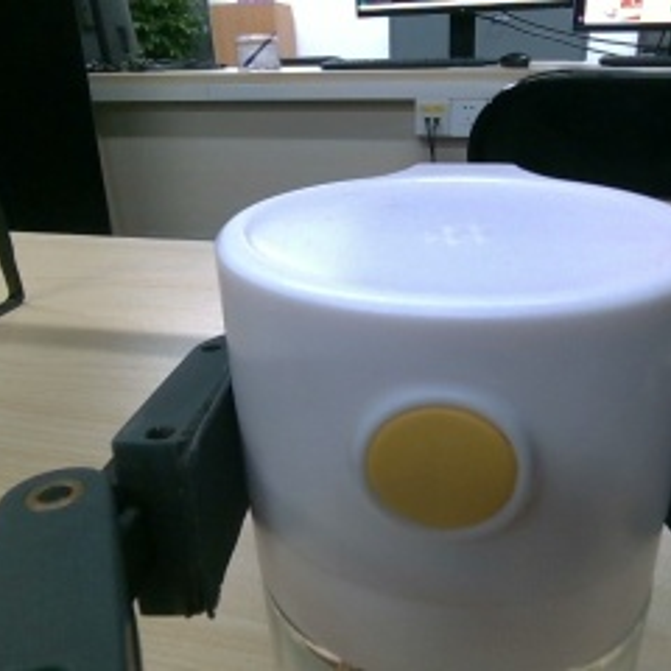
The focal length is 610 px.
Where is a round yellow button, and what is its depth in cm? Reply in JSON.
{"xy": [443, 465], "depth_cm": 6.0}
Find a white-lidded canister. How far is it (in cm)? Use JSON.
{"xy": [462, 300], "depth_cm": 5.6}
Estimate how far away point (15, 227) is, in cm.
137.4
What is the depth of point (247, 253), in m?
0.067
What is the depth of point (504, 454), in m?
0.059
